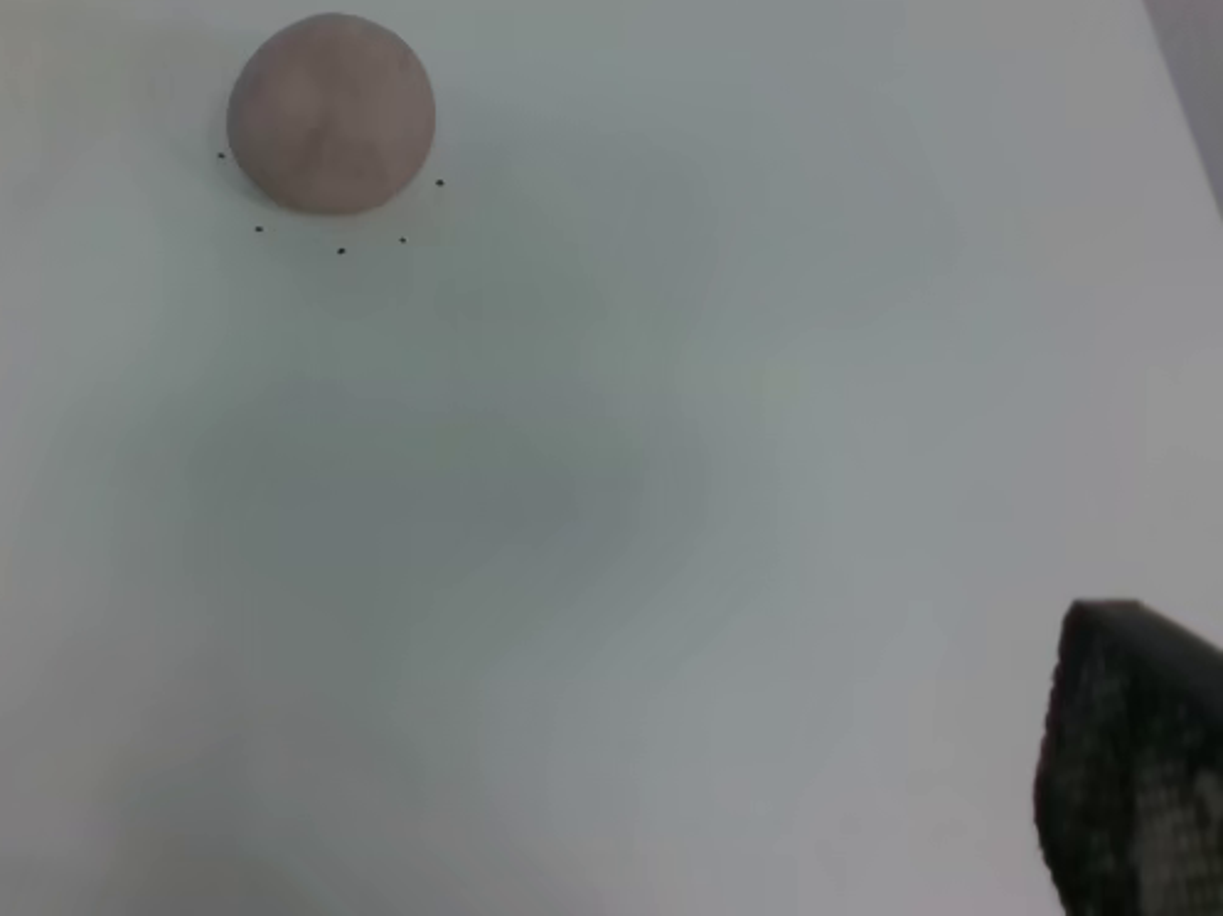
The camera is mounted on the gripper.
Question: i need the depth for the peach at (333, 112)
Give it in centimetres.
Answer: 46.4 centimetres

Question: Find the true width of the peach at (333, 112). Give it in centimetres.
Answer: 6.7 centimetres

